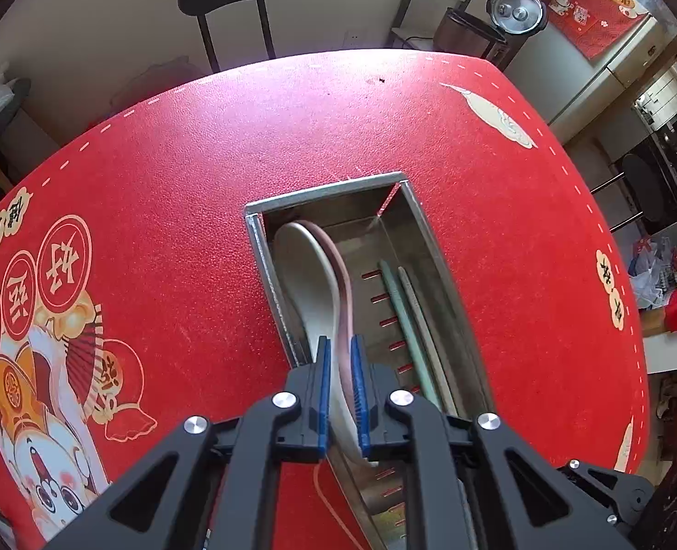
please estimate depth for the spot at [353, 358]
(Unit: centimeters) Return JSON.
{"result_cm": 10.3}
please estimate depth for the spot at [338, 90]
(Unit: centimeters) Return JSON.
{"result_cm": 23.0}
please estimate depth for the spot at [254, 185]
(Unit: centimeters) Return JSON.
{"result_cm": 18.8}
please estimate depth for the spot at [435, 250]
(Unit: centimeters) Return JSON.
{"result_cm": 15.2}
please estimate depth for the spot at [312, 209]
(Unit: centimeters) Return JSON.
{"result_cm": 15.4}
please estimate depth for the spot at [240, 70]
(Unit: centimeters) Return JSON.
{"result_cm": 22.0}
